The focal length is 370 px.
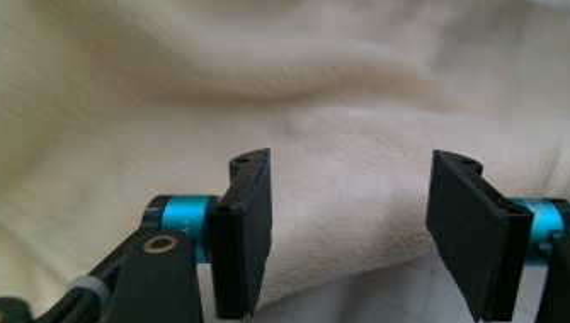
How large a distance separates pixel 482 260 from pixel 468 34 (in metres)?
0.226

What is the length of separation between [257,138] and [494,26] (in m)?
0.190

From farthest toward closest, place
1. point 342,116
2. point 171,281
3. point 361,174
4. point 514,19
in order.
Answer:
point 514,19, point 342,116, point 361,174, point 171,281

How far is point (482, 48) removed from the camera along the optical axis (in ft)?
0.796

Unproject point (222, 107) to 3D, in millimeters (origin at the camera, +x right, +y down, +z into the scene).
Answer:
(-33, -29, 203)

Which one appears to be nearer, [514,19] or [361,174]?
[361,174]

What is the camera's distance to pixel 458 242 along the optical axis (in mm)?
84

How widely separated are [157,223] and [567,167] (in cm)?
18.7

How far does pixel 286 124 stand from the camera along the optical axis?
200 millimetres

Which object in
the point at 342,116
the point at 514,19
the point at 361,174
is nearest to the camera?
the point at 361,174

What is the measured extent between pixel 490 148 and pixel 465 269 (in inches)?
4.75

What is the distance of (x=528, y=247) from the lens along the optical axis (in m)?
0.071

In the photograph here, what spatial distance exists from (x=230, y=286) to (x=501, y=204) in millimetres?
57

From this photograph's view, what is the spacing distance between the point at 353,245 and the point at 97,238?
0.112 metres

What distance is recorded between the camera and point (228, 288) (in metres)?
0.078

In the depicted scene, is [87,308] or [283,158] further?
[283,158]

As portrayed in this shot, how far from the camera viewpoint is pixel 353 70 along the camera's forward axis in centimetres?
21.6

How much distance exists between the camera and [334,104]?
20.9 centimetres

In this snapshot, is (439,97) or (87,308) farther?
(439,97)

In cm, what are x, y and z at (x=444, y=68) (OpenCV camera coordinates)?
(10.5, -6.1, 23.4)

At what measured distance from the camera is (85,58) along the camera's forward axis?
18.0 centimetres

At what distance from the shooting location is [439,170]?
0.095 metres

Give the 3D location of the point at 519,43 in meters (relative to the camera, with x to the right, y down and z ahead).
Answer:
(0.162, -0.082, 0.240)
